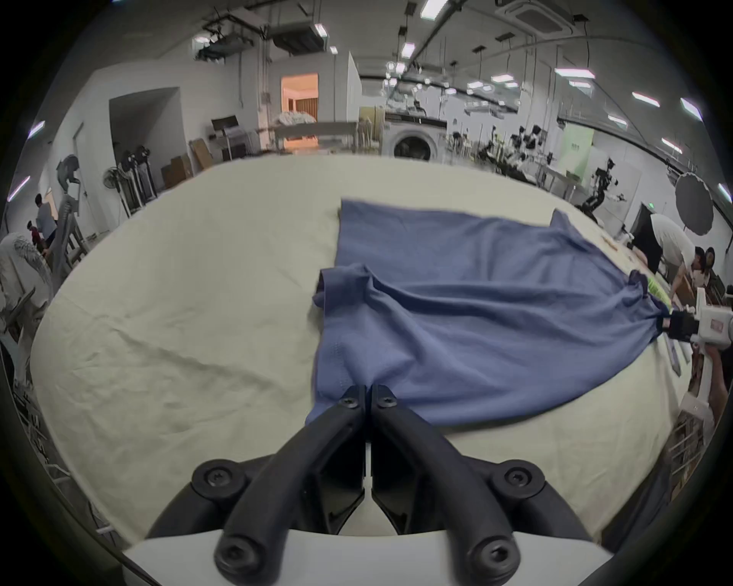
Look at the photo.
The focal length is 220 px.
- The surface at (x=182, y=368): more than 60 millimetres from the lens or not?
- Yes.
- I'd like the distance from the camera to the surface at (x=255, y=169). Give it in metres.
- 0.62 metres.
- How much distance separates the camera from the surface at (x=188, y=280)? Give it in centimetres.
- 21 centimetres.
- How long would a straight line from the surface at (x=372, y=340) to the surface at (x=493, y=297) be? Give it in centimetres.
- 14 centimetres.
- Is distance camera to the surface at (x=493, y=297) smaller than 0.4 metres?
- Yes.
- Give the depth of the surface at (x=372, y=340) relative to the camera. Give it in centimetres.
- 17 centimetres.
